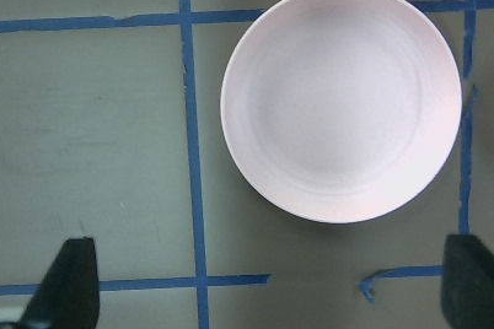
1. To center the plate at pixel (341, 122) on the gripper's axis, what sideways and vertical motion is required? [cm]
7.7 to the right, 3.7 down
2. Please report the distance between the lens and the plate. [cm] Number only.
48.6
